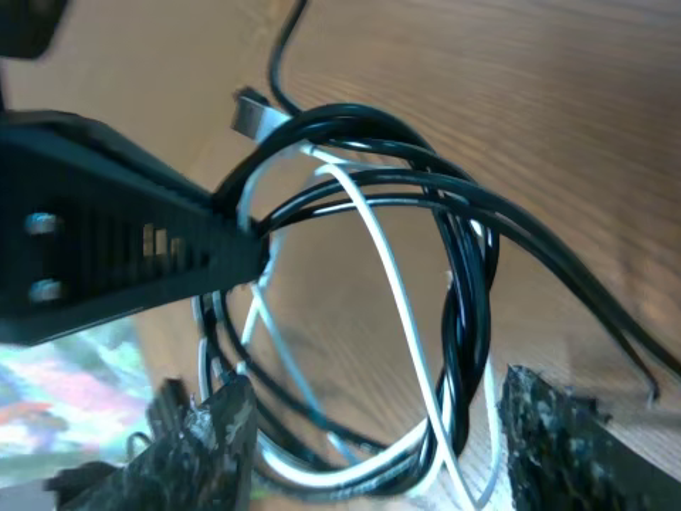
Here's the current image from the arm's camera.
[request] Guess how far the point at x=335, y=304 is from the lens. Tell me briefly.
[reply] Its depth is about 477mm.
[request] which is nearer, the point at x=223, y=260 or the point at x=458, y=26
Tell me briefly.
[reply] The point at x=223, y=260 is the nearer one.
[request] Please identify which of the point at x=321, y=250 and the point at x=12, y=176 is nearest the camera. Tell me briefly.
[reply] The point at x=12, y=176 is in front.
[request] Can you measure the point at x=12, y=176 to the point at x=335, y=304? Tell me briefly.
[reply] Somewhere around 366mm.
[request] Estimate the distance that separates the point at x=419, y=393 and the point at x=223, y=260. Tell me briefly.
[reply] Roughly 266mm.
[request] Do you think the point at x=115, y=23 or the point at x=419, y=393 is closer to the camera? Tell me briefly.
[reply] I'd say the point at x=419, y=393.
